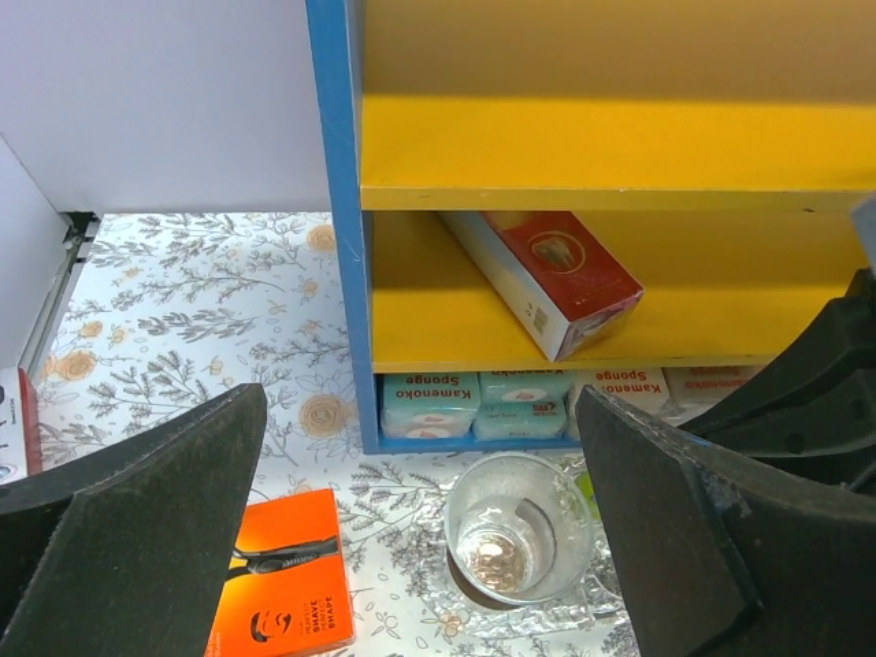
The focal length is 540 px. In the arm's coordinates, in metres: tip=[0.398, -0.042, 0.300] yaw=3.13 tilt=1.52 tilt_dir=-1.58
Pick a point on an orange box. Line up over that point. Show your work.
Orange box: at (284, 605)
Going straight down, the gripper lands at: (399, 599)
Error right in the image ≈ -0.075 m
Error up in the image ≈ -0.009 m
Image right, in the arm's axes = (cos(yaw), sin(yaw)) = (cos(3.13), sin(3.13)) = (-1.000, 0.012)
Image up, in the arm's axes = (-sin(yaw), cos(yaw)) = (-0.012, -1.000)
Move = error right * image right + error up * image up = -0.075 * (-1.000, 0.012) + (-0.009) * (-0.012, -1.000) = (0.075, 0.008) m
Goal = tip + move = (0.398, -0.042) + (0.075, 0.008) = (0.473, -0.034) m
Distance to move = sqrt(0.075^2 + 0.008^2) = 0.075 m
Already lined up (within 0.02 m)? 0.075 >= 0.02, so no
